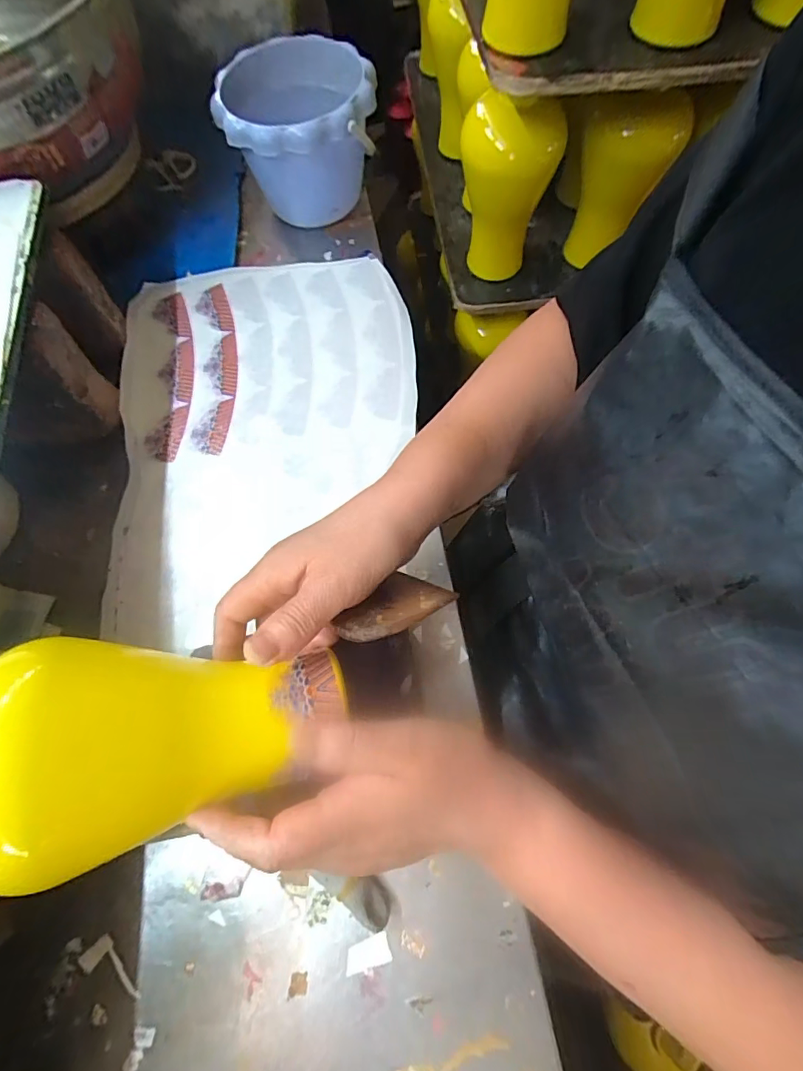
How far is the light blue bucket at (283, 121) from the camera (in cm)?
51.1
